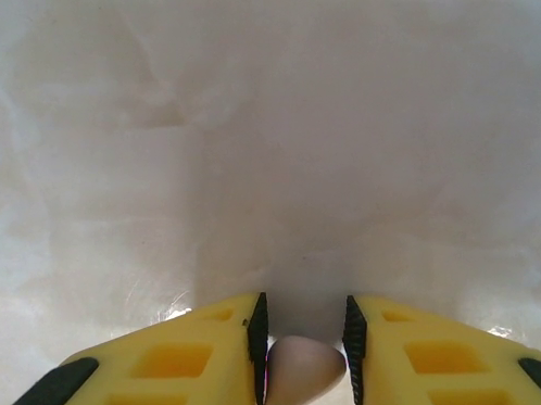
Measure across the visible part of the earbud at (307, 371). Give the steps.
True size ≈ 1.6 cm
Edge pixels: (271, 371), (344, 371)
Apparent size = 344 − 271 = 73 px
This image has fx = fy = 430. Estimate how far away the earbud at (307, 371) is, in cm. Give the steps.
Depth = focal length × true size / apparent size = 430 × 1.6 / 73 = 9.4 cm
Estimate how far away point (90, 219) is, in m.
0.092
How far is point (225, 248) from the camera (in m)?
0.091
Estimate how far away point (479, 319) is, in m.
0.091
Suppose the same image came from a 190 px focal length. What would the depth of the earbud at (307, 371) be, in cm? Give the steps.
Depth = focal length × true size / apparent size = 190 × 1.6 / 73 = 4.2 cm
